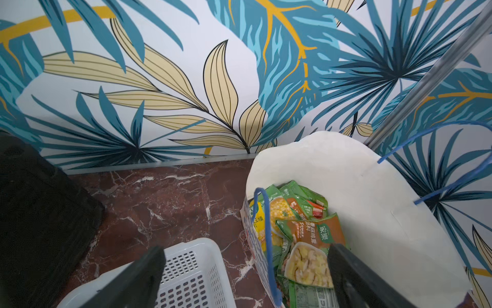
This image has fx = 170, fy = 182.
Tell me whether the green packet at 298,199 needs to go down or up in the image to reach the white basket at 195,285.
down

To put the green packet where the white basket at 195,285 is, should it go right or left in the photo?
left

